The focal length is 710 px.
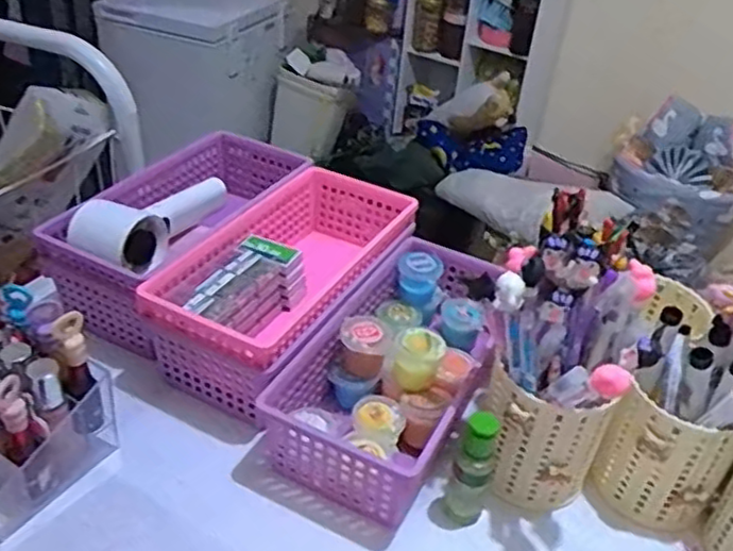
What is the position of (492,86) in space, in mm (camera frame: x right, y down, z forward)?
(386, -578, 2169)

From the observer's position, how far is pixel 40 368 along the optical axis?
42.1 cm

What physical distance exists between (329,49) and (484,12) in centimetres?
51.3

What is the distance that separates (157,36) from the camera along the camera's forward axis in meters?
1.86

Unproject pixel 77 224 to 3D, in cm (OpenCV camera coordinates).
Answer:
(-22.8, -4.0, 55.7)

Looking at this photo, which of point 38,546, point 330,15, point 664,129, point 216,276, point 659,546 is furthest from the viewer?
point 330,15

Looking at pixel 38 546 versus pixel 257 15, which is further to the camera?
pixel 257 15

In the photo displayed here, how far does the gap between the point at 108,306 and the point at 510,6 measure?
1.98 m

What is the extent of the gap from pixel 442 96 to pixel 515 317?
7.045 ft

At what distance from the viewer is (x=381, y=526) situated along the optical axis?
0.47m

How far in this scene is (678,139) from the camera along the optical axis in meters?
2.12

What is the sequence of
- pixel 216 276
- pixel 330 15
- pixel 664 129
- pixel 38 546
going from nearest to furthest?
pixel 38 546
pixel 216 276
pixel 664 129
pixel 330 15

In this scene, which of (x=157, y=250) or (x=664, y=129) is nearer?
(x=157, y=250)

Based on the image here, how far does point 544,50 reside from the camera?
7.646ft

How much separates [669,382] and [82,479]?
40.2cm

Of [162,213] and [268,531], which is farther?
[162,213]

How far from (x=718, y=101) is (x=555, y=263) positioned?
2.14 m

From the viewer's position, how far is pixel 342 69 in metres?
2.27

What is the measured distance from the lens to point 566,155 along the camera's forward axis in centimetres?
253.6

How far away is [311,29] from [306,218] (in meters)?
1.86

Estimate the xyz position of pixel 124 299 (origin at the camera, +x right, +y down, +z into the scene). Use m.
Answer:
(-0.181, 0.018, 0.531)

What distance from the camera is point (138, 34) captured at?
182.9 cm

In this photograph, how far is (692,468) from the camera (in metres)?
0.45
